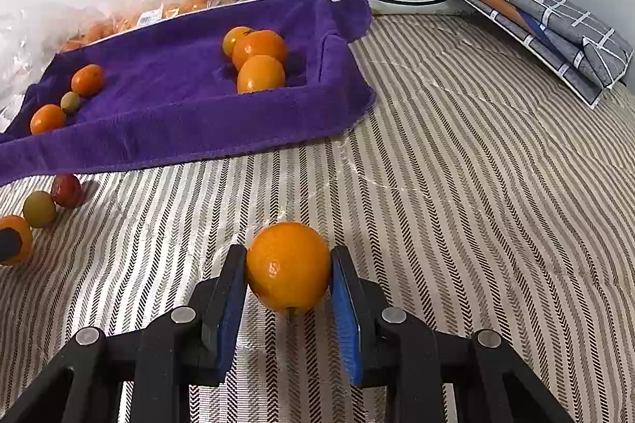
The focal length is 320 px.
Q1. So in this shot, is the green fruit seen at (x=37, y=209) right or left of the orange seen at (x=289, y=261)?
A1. left

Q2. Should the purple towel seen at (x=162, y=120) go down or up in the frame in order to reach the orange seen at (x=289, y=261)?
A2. down

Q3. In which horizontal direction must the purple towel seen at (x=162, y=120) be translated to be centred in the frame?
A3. right

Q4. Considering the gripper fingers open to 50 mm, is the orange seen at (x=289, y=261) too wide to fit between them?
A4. nope

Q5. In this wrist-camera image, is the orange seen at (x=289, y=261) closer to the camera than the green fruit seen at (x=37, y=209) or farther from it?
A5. closer

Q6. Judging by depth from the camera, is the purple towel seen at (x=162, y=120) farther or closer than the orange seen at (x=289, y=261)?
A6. farther

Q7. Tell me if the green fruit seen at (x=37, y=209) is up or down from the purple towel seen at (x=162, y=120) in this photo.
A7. down

